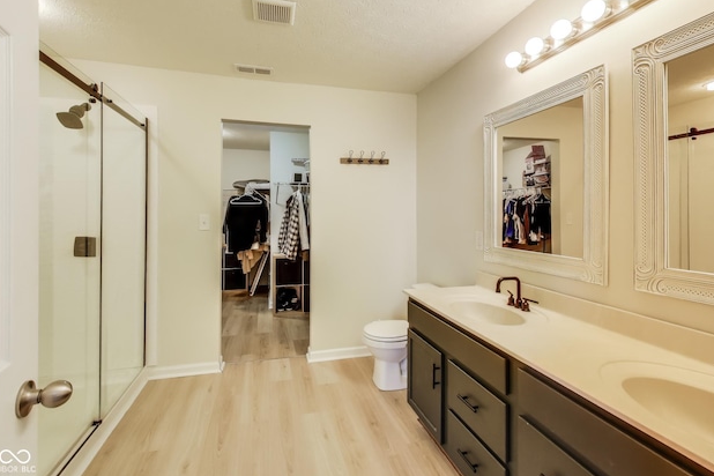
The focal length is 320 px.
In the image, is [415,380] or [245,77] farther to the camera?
[245,77]

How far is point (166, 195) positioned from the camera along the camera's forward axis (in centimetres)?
250

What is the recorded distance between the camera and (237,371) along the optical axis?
2.64 meters

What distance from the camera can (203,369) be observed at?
2602mm

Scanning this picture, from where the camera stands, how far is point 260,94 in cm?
266

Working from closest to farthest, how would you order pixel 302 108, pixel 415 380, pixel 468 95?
pixel 415 380
pixel 468 95
pixel 302 108

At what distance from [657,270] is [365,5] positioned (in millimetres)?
1831

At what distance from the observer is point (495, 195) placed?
2035 millimetres

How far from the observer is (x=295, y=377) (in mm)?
2552

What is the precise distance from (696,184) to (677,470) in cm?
91

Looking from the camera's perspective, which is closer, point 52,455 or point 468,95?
point 52,455

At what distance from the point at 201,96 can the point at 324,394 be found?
2465 millimetres

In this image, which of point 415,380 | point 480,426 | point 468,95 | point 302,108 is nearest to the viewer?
point 480,426

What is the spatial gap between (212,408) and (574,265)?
2291 millimetres

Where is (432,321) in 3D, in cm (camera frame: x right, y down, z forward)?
(39, 44, 170)

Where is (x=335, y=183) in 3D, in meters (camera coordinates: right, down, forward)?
(-0.19, -0.48, 2.84)

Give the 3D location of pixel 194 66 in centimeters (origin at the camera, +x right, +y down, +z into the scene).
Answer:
(-123, -130, 241)

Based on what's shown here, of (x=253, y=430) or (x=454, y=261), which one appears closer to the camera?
(x=253, y=430)

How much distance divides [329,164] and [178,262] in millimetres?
1471

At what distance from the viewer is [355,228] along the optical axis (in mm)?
2917

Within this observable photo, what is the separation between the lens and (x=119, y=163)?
83.4 inches

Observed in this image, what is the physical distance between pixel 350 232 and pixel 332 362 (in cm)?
115

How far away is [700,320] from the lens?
1095mm
